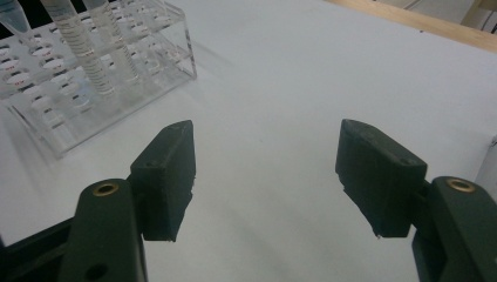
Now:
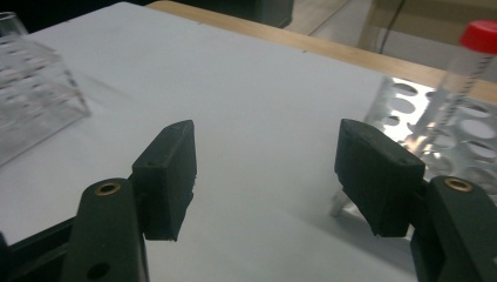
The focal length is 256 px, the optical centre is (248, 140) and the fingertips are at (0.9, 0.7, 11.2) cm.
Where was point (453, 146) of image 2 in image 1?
out of view
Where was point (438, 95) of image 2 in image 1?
out of view
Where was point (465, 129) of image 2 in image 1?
out of view
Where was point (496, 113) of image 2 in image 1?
out of view
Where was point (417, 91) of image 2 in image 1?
out of view
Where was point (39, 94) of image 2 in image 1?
[159, 52]
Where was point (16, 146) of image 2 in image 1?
[136, 100]
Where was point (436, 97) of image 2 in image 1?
out of view
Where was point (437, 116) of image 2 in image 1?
out of view
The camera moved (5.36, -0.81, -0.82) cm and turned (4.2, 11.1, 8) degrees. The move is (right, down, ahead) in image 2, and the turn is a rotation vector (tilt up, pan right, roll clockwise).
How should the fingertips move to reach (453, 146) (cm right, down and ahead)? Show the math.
In image 1: out of view, so can't triangulate
Estimated depth ≈ 15.4 cm
Right of the camera ≈ 12.5 cm
Down from the camera ≈ 0.3 cm
From the fingertips = (right, down, depth) - fingertips = (12.5, 0.3, 15.4) - (0.9, 0.7, 11.2) = (11.6, -0.4, 4.2) cm
If I closed now, would that point be between the fingertips? no
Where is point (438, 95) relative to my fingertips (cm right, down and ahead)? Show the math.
In image 1: out of view, so can't triangulate
Estimated depth ≈ 16.0 cm
Right of the camera ≈ 12.1 cm
Down from the camera ≈ -2.9 cm
From the fingertips = (right, down, depth) - fingertips = (12.1, -2.9, 16.0) - (0.9, 0.7, 11.2) = (11.2, -3.6, 4.8) cm
If I closed now, would that point be between the fingertips? no
